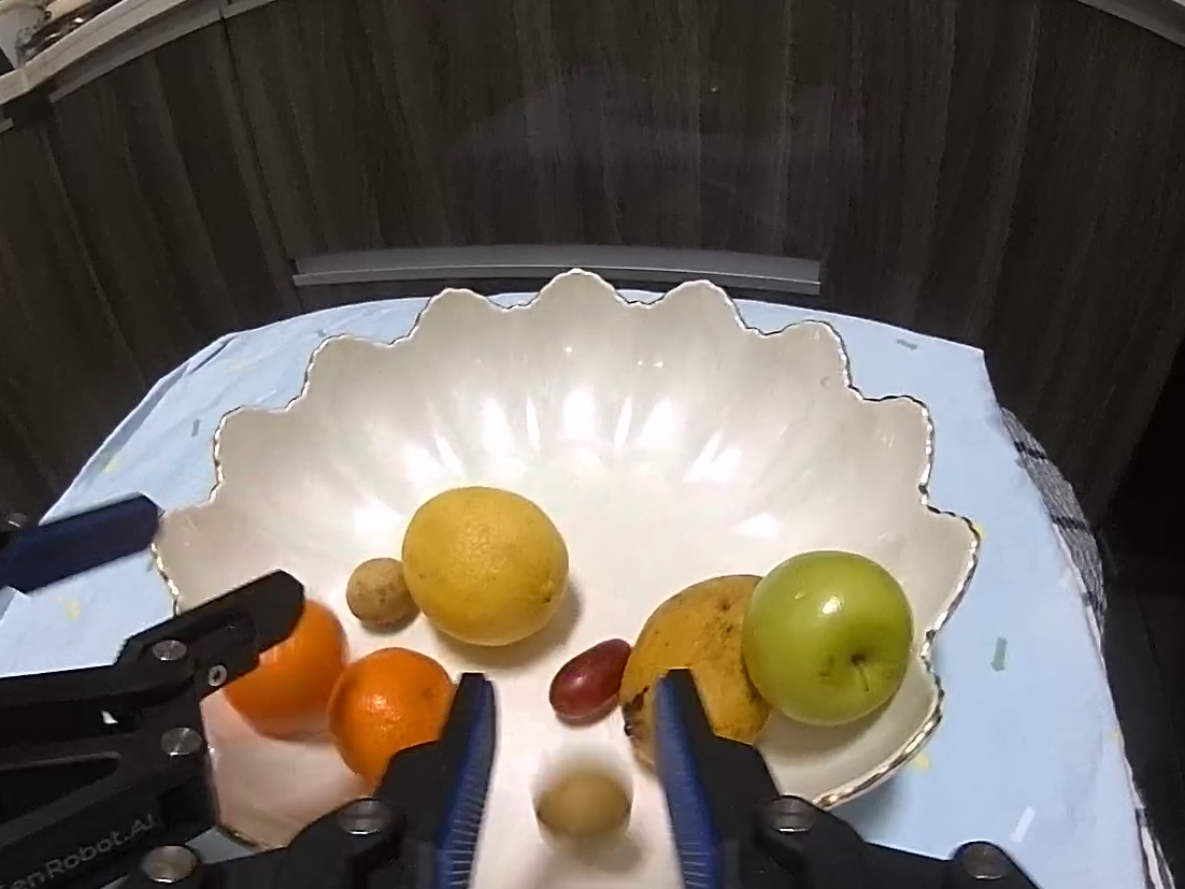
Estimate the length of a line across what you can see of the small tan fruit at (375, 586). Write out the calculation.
Actual size ≈ 2.6 cm
Endpoints: (366, 560), (389, 626)
Apparent size = √((389 - 366)² + (626 - 560)²) = 70 px
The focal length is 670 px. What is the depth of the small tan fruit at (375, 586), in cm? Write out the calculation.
Depth = focal length · actual size / apparent size = 670 · 2.6 / 70 = 24.9 cm
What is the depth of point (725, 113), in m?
0.478
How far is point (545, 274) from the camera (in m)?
0.619
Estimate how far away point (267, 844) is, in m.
0.132
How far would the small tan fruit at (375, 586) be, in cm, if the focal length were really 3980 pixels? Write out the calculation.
Depth = focal length · actual size / apparent size = 3980 · 2.6 / 70 = 147.8 cm
